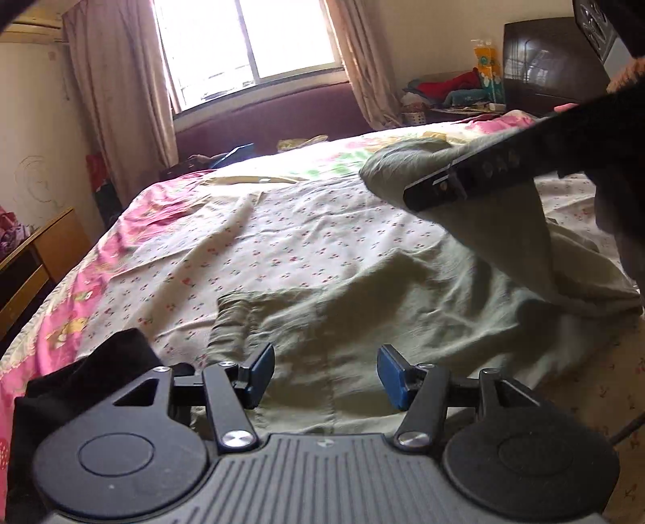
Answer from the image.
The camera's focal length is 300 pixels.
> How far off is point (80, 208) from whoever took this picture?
roughly 1.61 meters
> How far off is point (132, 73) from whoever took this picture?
roughly 1.46 meters
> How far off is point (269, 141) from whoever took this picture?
roughly 1.93 meters
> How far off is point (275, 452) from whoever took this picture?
roughly 0.06 meters
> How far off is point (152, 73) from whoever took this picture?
roughly 1.49 meters
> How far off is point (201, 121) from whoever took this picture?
roughly 1.86 meters
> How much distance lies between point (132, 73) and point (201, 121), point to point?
roughly 0.72 meters
